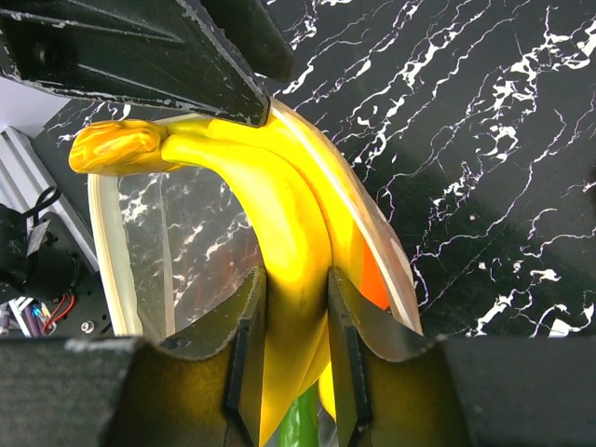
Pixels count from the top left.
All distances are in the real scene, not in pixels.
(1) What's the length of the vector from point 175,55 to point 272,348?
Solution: 10.7 centimetres
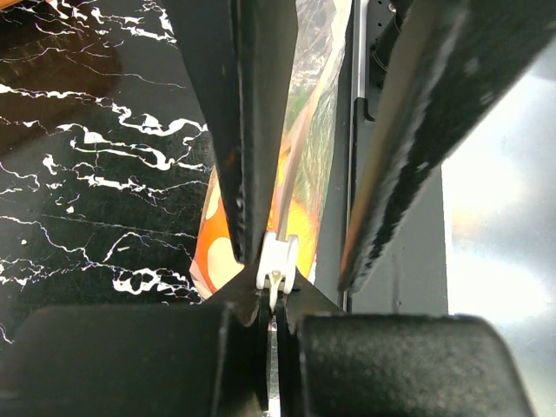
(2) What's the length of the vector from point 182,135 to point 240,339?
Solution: 36.3 centimetres
